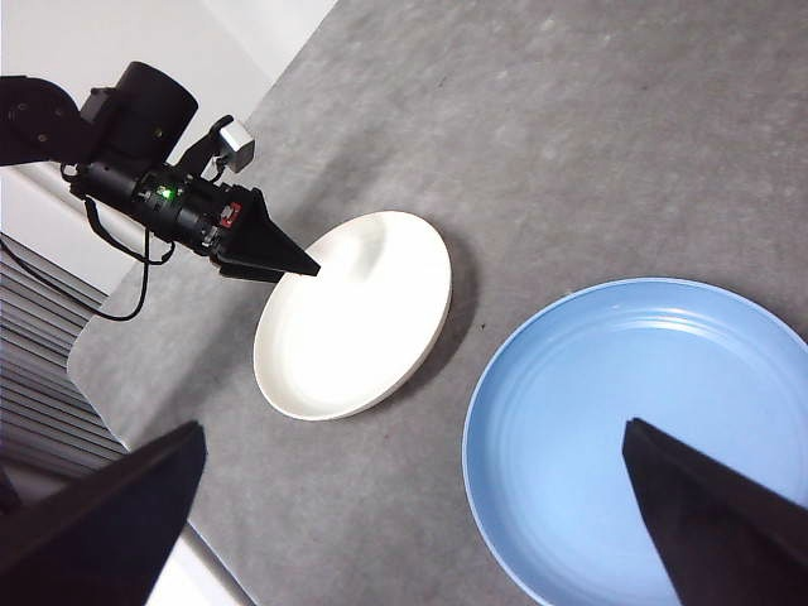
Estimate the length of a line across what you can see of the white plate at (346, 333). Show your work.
Physical span ≈ 19.3 cm
Opposite edges: (276, 408), (432, 228)
Apparent span = √((432 − 276)² + (408 − 228)²) = 238 px
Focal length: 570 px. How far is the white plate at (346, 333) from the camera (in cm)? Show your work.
Depth = focal length × physical span / apparent span = 570 × 19.3 / 238 = 46.2 cm
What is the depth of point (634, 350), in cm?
35.2
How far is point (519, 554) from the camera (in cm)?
31.8
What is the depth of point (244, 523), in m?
0.45
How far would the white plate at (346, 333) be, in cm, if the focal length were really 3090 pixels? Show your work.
Depth = focal length × physical span / apparent span = 3090 × 19.3 / 238 = 250.6 cm
